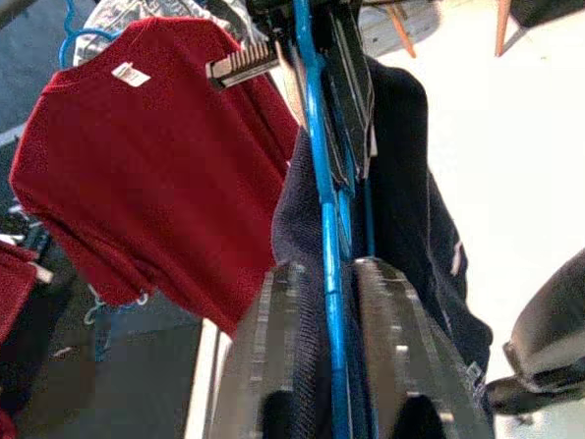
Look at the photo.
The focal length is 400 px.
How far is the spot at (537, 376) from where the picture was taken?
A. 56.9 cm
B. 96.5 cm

A.

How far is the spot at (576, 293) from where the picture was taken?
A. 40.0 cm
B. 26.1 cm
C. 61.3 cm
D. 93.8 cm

A.

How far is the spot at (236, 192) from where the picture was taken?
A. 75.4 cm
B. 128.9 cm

A.

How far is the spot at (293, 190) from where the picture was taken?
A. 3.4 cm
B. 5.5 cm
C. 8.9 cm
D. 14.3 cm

D.

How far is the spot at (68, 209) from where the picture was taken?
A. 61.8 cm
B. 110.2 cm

A.

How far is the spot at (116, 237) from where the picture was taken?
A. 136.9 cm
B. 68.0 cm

B.

